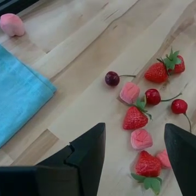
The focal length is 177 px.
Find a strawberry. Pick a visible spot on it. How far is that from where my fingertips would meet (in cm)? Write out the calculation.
Where the fingertips would meet: at (136, 131), depth: about 11.0 cm
Strawberry: at (147, 163), depth: about 21.8 cm
Ahead = object depth - fingertip depth = 21.8 - 11.0 = 10.8 cm
Right of the fingertips: about 2.4 cm
Down from the fingertips: about 5.9 cm
Distance = sqrt(ahead^2 + right^2 + down^2) = sqrt(10.8^2 + 2.4^2 + 5.9^2) = 12.5 cm
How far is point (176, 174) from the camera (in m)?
0.09
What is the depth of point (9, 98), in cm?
23.5
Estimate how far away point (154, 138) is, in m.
0.26
